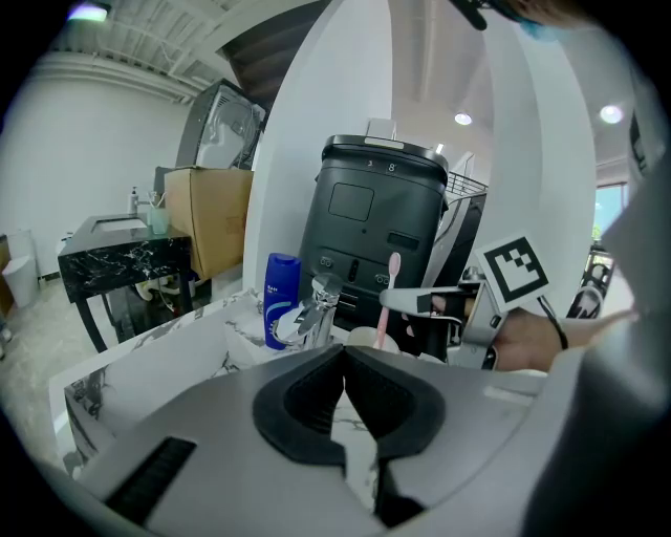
Between the large black appliance seen at (372, 224) and the blue bottle seen at (281, 298), the one lying at greater depth is the large black appliance.
Looking through the camera, the chrome faucet seen at (317, 309) is about 21 cm away.
From the camera's viewpoint, the farther of pixel (255, 321) and pixel (211, 243) is pixel (211, 243).
